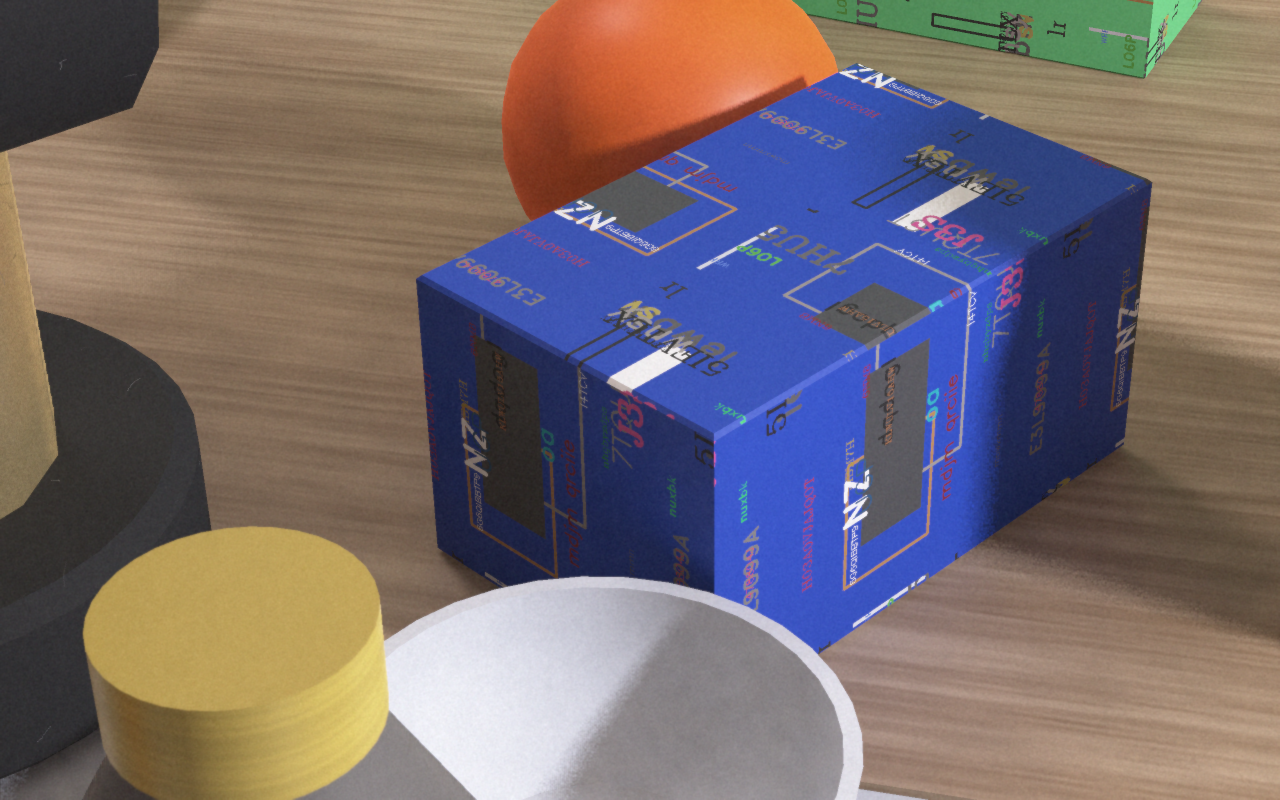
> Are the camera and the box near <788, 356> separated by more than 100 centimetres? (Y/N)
N
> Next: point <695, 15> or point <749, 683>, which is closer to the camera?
point <749, 683>
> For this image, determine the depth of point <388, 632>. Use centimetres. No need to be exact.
46
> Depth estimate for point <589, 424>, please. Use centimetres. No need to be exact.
43
